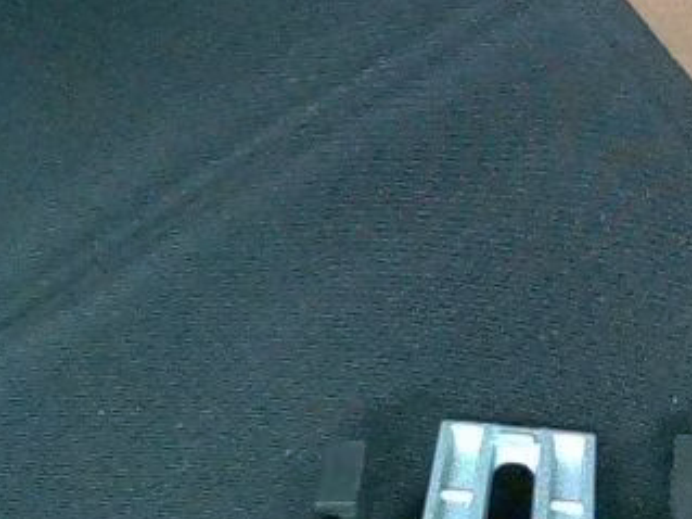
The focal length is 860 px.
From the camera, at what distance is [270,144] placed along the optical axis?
224mm

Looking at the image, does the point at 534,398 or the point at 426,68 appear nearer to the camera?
the point at 534,398

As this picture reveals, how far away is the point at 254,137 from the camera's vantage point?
225mm

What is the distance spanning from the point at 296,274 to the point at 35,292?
0.07m

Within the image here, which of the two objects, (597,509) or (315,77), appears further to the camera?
(315,77)

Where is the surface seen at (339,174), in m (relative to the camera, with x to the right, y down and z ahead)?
(-0.001, -0.022, 0.218)

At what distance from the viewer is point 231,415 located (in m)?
0.21

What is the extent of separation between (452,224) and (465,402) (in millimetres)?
42

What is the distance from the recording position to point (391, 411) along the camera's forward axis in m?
0.20

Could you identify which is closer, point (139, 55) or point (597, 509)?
point (597, 509)

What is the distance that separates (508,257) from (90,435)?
0.11m

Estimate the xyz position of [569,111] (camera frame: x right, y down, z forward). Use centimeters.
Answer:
(5.6, -3.7, 20.8)

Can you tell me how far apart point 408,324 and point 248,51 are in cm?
8.6

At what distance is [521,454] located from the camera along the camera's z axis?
18.6 cm

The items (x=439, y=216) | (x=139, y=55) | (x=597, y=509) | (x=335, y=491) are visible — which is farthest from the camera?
(x=139, y=55)

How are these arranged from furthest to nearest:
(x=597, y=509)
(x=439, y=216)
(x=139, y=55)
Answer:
(x=139, y=55)
(x=439, y=216)
(x=597, y=509)

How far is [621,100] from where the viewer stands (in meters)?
0.21

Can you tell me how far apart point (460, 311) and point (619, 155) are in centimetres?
5.5

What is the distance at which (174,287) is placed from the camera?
22.1cm

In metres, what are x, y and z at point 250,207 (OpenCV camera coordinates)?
(-0.024, -0.014, 0.221)

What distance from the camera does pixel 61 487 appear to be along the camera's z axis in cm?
21.6

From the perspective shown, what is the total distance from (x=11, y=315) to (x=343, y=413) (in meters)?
0.09

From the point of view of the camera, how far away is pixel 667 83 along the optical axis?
204mm
